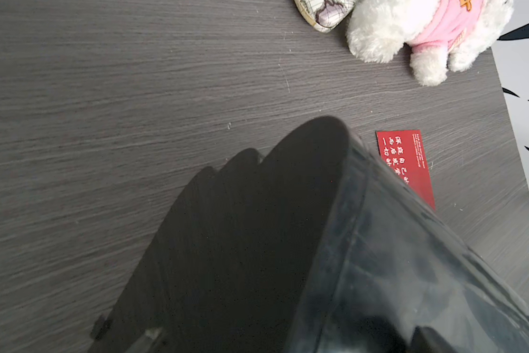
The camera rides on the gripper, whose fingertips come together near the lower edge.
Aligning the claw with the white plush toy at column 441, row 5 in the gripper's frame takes 199 millimetres to the right and 78 millimetres up.
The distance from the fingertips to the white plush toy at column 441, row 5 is 439 millimetres.
